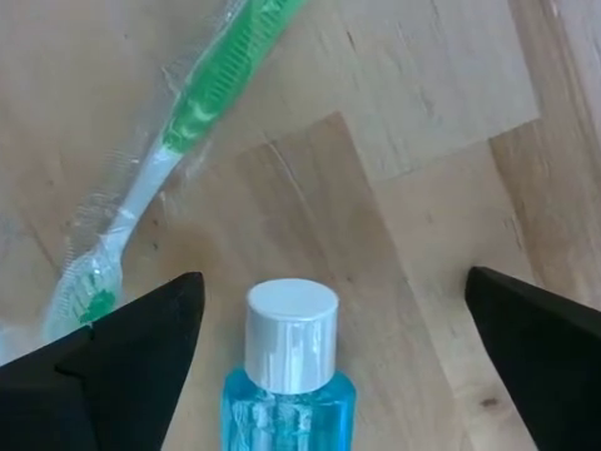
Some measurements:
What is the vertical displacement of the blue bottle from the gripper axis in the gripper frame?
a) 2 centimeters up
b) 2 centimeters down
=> b) 2 centimeters down
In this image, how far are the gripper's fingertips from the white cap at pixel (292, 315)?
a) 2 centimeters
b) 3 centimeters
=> a) 2 centimeters
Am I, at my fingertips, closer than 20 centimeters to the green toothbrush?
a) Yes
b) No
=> a) Yes
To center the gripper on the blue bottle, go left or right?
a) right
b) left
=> b) left
